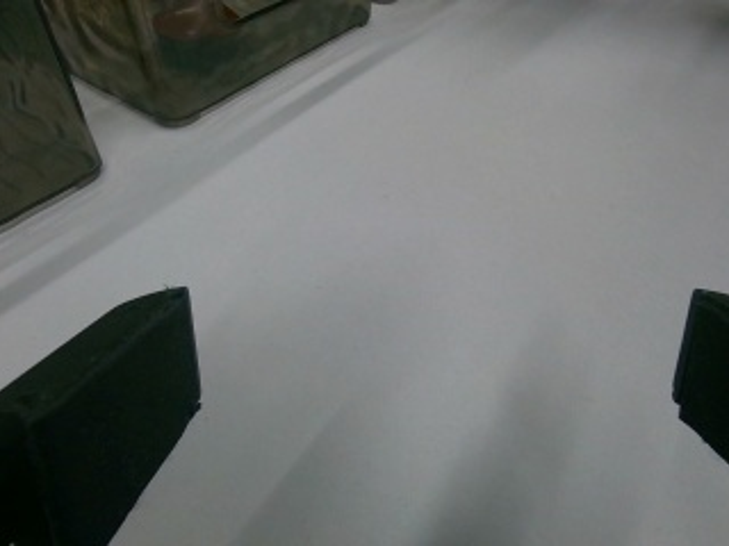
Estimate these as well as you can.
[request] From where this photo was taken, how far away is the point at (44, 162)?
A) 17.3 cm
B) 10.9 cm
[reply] A)
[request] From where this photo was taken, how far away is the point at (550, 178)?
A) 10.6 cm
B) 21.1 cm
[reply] B)
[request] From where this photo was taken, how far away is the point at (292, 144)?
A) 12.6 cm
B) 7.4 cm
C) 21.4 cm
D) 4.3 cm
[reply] C)
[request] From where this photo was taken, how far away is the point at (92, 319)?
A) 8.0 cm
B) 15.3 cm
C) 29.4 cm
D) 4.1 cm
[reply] B)
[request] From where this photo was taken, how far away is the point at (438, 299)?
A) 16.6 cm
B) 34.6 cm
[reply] A)
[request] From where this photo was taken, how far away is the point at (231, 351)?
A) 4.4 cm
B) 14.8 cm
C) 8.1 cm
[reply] B)
